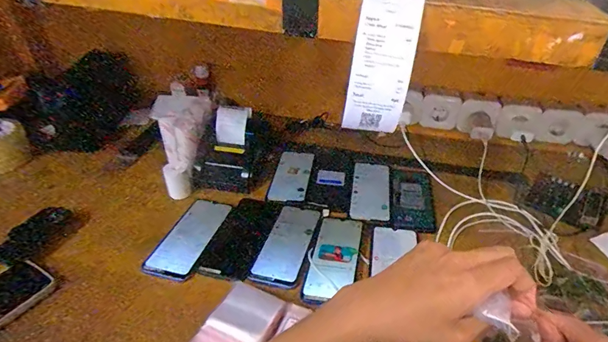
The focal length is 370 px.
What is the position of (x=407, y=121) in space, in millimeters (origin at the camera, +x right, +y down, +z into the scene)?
(219, -104, 758)

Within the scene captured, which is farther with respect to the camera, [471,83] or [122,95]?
[122,95]

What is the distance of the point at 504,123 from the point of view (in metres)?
0.761

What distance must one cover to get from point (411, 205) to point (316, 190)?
17.8cm

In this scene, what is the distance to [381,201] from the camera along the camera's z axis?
26.44 inches

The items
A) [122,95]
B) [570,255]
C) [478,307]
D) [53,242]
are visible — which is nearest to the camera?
[478,307]

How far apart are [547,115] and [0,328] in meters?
0.960

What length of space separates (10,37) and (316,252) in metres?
0.518

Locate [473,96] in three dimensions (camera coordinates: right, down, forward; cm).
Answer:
(36.1, -15.8, 75.5)

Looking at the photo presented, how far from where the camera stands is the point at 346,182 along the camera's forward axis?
2.393 feet

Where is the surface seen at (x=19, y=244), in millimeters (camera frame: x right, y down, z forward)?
(-432, 112, 620)

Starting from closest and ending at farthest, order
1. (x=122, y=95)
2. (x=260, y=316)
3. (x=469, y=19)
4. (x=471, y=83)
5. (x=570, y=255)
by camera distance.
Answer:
(x=469, y=19) → (x=260, y=316) → (x=570, y=255) → (x=471, y=83) → (x=122, y=95)

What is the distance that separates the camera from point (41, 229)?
639mm

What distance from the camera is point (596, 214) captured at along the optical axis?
63.4 centimetres

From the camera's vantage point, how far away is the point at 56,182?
75.1cm

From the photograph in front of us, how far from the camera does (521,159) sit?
77.5 centimetres

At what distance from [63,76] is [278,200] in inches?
16.78

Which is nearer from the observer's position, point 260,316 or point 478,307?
point 478,307

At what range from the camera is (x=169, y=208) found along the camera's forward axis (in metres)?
0.694

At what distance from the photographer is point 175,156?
719mm

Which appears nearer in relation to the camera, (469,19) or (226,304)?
(469,19)

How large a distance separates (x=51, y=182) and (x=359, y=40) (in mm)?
687

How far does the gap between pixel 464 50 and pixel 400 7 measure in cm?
7.7
